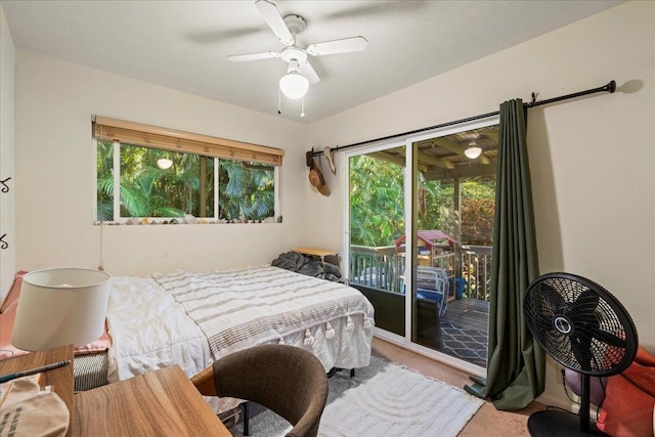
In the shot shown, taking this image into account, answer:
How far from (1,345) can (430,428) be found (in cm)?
214

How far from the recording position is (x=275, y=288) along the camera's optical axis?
2.33m

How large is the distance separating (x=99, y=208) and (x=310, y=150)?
7.48ft

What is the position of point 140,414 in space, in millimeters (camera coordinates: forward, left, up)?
(793, 507, -534)

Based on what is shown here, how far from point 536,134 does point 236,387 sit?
233 cm

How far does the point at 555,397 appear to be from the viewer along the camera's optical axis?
75.5 inches

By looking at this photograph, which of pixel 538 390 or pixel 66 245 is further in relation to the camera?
pixel 66 245

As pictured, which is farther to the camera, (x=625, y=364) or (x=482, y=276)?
(x=482, y=276)

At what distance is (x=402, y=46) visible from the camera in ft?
6.85

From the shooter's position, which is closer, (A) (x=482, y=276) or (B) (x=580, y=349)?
(B) (x=580, y=349)

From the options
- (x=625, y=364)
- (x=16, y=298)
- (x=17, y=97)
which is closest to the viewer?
(x=625, y=364)

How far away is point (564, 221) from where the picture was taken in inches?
74.5

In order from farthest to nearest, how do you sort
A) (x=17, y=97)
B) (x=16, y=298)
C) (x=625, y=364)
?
(x=17, y=97), (x=16, y=298), (x=625, y=364)

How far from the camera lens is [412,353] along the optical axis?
2.68m

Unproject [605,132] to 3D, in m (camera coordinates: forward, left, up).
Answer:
(1.75, -1.66, 0.51)

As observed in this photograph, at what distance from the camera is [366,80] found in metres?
2.61

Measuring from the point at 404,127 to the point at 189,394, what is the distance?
8.63 ft

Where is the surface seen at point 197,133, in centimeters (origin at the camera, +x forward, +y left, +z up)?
(295, 132, 86)

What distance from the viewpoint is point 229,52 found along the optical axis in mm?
2182

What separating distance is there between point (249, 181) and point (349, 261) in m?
1.52

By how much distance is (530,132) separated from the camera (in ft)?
6.64

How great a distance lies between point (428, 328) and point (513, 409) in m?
0.91

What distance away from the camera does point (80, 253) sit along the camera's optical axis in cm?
238
